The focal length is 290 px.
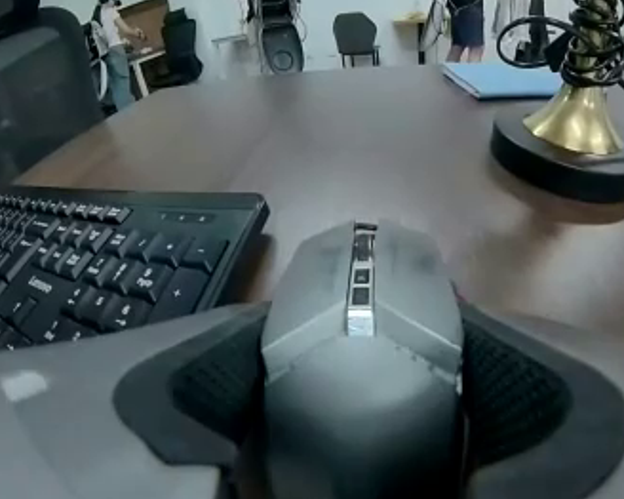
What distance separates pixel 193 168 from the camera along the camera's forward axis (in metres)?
0.274

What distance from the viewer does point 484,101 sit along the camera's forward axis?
270 mm

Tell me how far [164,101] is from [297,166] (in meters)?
0.426

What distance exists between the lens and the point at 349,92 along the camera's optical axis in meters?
0.355

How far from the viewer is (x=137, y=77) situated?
9.363 ft

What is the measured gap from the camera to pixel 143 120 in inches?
16.74

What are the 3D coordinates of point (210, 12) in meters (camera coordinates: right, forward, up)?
(-1.424, 2.766, 2.820)

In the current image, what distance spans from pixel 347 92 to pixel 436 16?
2.074 metres

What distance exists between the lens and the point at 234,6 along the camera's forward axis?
8.795 ft

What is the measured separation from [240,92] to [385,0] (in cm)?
322.5

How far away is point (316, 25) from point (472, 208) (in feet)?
11.900

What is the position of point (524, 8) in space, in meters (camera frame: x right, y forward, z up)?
(1.563, 1.258, 1.707)

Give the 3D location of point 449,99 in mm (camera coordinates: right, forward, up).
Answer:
(167, 289, 176)

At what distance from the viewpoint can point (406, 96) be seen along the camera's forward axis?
316 millimetres

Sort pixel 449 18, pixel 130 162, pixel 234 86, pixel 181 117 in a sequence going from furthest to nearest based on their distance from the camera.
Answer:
1. pixel 449 18
2. pixel 234 86
3. pixel 181 117
4. pixel 130 162

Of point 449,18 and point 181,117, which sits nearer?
point 181,117

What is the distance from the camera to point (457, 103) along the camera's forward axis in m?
0.278

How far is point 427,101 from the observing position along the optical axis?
0.970ft

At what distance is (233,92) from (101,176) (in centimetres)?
26.6

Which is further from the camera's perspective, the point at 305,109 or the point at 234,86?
the point at 234,86

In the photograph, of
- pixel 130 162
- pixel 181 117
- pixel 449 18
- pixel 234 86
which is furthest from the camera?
pixel 449 18

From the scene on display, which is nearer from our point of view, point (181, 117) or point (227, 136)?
point (227, 136)

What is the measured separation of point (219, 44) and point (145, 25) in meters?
1.211
